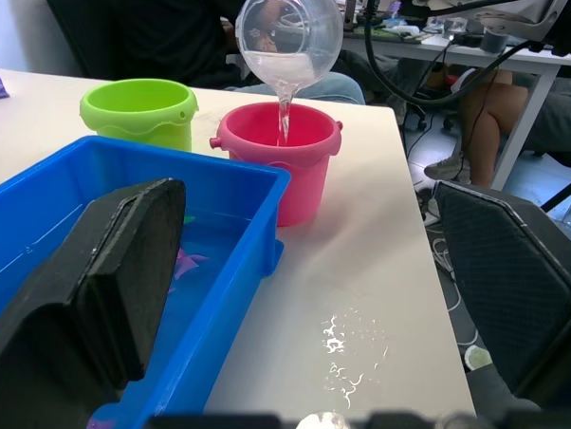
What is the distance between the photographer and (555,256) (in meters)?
0.060

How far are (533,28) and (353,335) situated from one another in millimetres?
296

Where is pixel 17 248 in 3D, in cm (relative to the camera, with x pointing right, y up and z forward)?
(-20.2, -2.5, 27.9)

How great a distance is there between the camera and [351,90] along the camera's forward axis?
36.12 inches

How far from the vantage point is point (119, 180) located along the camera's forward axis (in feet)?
1.120

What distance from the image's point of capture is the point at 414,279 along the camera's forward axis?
1.034ft

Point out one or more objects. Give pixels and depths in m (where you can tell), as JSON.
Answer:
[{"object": "pink bucket", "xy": [283, 157], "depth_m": 0.307}, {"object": "cup", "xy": [288, 30]}]

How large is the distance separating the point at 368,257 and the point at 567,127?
4.287 ft

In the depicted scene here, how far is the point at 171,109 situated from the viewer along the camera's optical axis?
1.166 ft

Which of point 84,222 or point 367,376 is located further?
point 367,376

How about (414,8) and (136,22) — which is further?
(136,22)

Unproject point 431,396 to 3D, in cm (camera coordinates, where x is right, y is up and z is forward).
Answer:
(9.1, -11.4, 23.0)

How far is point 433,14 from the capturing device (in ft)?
1.032

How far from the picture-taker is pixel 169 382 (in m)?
0.153

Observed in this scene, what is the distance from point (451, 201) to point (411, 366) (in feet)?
0.635

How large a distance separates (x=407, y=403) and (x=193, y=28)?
103.1 centimetres

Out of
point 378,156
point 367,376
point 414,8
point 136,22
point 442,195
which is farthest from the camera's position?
point 136,22

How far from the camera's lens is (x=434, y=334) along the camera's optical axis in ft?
0.880
